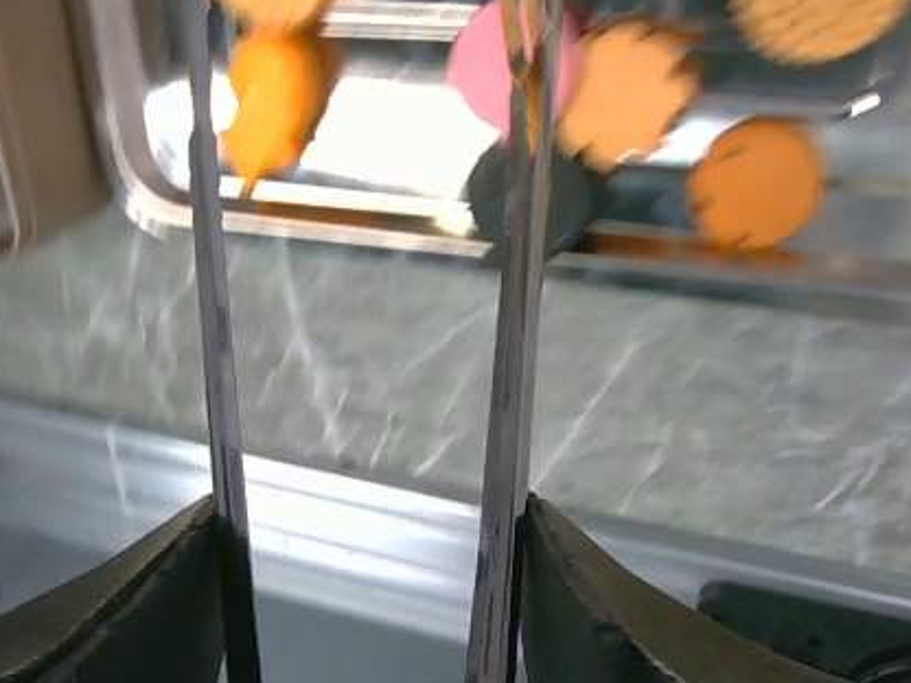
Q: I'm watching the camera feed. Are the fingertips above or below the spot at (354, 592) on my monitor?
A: above
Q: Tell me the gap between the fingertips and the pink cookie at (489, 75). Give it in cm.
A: 19.2
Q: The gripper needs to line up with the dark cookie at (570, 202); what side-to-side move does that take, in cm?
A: 6.1 right
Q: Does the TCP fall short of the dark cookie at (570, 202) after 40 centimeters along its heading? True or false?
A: false
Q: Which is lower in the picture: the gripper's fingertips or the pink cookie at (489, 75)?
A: the gripper's fingertips
